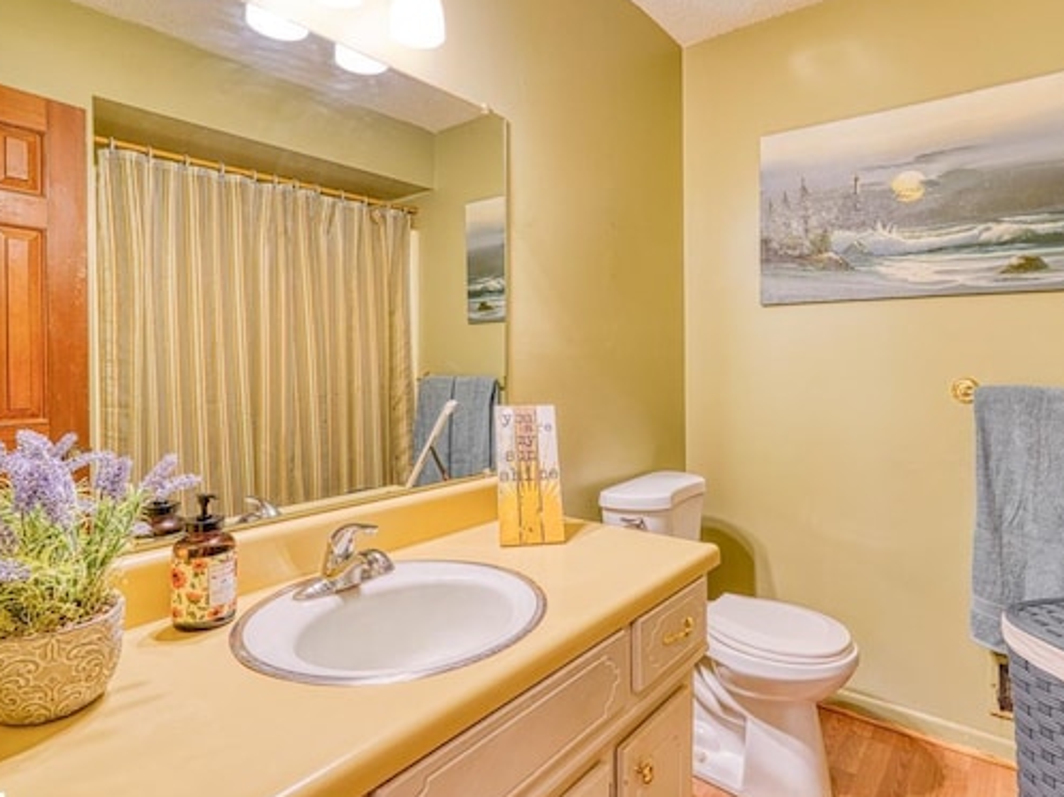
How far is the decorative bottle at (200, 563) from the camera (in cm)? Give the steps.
Edges: (204, 493), (203, 630)
Actual size ~ 19.5 cm
Size in pixels = sqrt((204 - 203)**2 + (630 - 493)**2) = 137 px
Focal length ~ 620 px
Depth = focal length * actual size / size in pixels = 620 * 19.5 / 137 = 88.2 cm
